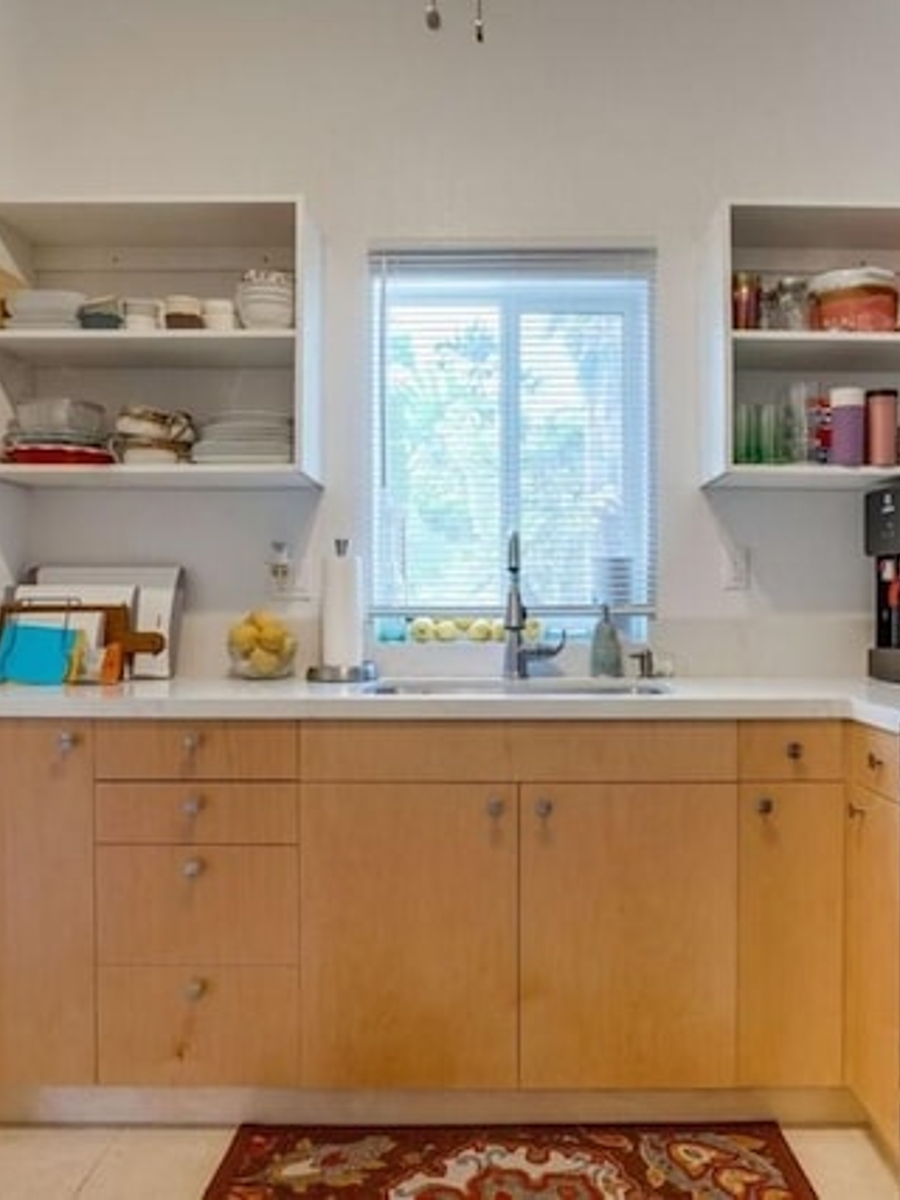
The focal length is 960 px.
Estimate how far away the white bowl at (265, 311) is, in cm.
237.9
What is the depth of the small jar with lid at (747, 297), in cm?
241.0
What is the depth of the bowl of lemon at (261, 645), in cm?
246.1
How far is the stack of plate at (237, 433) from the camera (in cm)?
241.6
